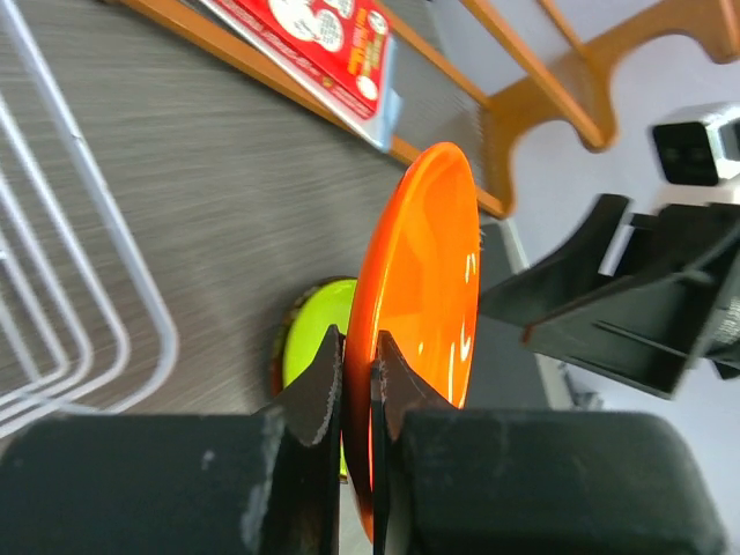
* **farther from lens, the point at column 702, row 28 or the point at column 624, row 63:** the point at column 624, row 63
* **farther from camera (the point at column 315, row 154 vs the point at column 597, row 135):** the point at column 597, row 135
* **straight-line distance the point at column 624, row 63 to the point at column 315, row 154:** 45.7 cm
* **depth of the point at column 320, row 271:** 37.8 cm
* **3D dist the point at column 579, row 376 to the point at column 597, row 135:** 38.2 cm
